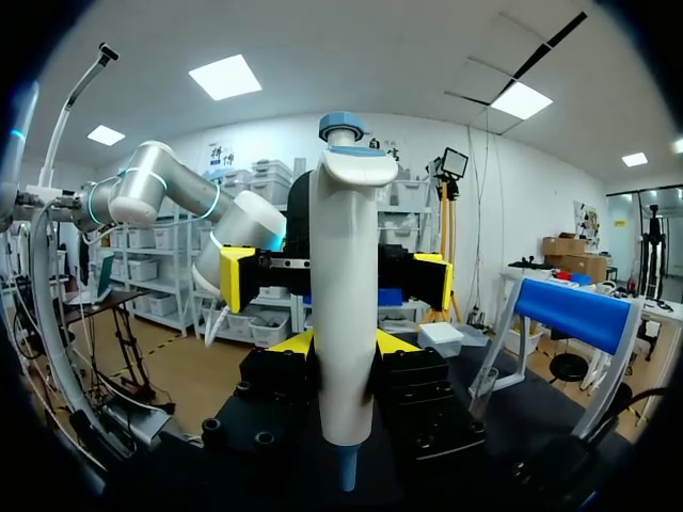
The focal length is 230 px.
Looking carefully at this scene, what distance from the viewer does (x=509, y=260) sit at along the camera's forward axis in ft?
7.901

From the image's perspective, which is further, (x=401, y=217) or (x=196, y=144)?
(x=196, y=144)

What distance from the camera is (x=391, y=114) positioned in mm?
2347

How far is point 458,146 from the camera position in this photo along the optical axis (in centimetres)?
235.4

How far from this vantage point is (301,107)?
87.18 inches

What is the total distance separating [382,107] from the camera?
7.235ft

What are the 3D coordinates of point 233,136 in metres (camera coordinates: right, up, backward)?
(-1.454, 1.463, -2.369)

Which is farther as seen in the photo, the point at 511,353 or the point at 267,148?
the point at 267,148

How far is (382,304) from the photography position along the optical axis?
5.936 ft

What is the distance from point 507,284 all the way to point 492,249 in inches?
21.10

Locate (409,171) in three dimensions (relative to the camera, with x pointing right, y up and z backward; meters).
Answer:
(0.710, 0.884, -2.363)

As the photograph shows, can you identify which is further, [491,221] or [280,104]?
[491,221]

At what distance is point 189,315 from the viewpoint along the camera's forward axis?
207.6cm

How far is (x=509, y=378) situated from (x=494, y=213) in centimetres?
263.1

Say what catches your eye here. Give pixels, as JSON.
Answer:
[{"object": "pipette", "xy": [345, 309]}]

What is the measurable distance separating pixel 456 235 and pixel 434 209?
80.3cm

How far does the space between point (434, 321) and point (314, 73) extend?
2.498 metres

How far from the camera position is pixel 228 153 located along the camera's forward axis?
237.5cm
